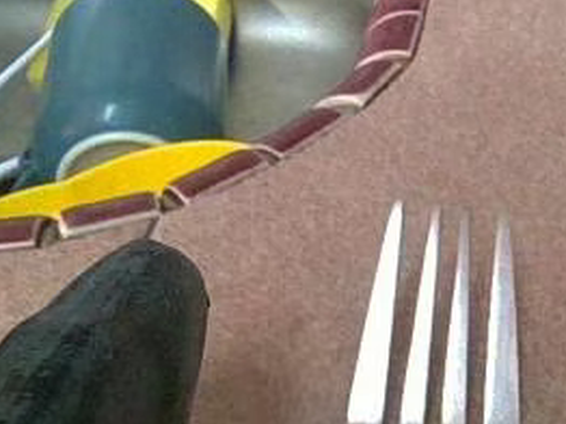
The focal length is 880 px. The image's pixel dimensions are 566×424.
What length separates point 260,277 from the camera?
0.464 feet

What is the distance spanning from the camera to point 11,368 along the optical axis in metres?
0.074

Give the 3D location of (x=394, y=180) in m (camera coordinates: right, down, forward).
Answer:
(0.020, -0.006, 0.156)

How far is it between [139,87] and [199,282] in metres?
0.266

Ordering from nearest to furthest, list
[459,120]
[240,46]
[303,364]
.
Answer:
[303,364]
[459,120]
[240,46]

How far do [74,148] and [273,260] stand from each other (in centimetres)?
21.9

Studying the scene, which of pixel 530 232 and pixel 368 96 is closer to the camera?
pixel 530 232

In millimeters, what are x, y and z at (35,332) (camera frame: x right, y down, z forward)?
(-22, 11, 80)

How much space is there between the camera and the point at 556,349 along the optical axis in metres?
0.123

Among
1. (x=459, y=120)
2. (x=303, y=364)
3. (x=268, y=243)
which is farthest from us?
(x=459, y=120)

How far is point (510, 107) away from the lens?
0.556ft

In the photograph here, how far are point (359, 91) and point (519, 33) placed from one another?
0.137 ft

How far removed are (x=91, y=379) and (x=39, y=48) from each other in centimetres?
41.1

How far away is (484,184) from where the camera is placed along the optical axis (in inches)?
6.00

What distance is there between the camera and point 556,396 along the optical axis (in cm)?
11.7

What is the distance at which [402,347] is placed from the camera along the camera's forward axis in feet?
0.418

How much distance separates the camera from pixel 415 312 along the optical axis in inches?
5.12

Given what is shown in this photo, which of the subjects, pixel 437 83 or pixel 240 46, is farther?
pixel 240 46

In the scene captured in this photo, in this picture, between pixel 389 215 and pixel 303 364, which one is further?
pixel 389 215

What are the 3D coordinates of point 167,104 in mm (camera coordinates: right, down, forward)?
(-45, -43, 358)

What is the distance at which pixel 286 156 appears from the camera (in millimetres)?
165
